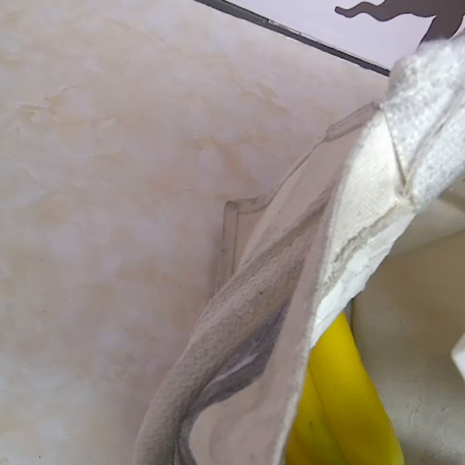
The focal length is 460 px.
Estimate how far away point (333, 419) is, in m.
0.306
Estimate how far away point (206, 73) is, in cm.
48.5
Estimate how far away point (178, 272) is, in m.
0.388
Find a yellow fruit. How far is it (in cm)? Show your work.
Pixel: (355, 410)
Edges: (330, 426), (382, 403)
Apparent span = sqrt((382 - 330)^2 + (426 - 403)^2) = 57 px
Actual span ≈ 3.7 cm
Depth = focal length * actual span / apparent span = 460 * 3.7 / 57 = 29.9 cm
